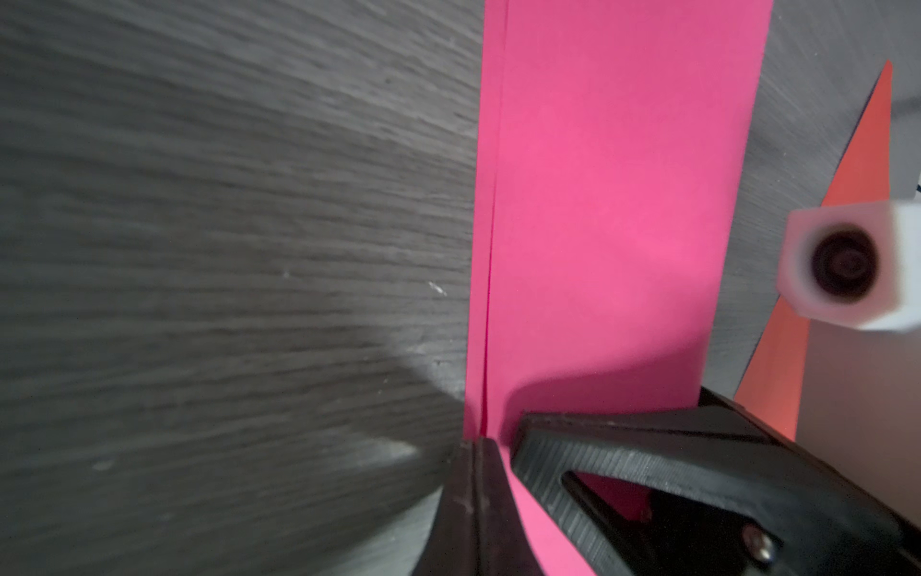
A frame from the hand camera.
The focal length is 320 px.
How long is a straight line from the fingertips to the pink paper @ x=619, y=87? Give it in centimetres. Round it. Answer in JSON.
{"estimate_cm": 11}
